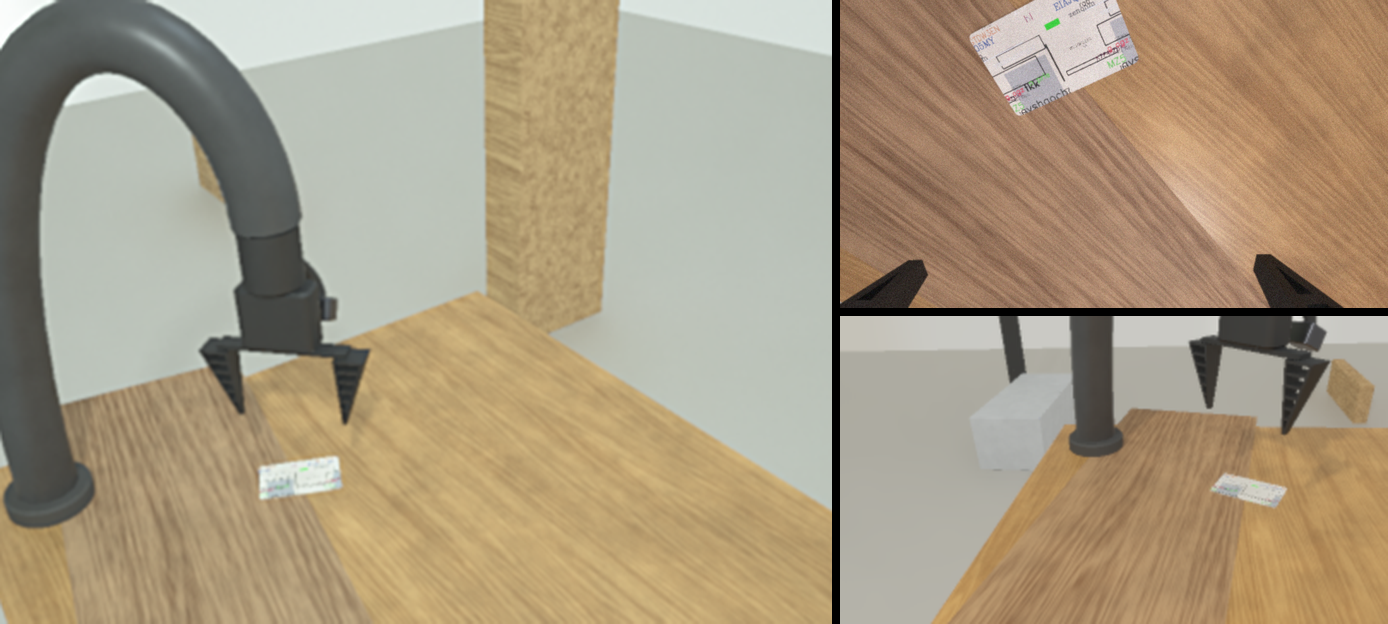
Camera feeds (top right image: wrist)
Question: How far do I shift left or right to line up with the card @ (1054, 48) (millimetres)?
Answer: left: 28

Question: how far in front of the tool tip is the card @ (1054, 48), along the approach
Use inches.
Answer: 4.6

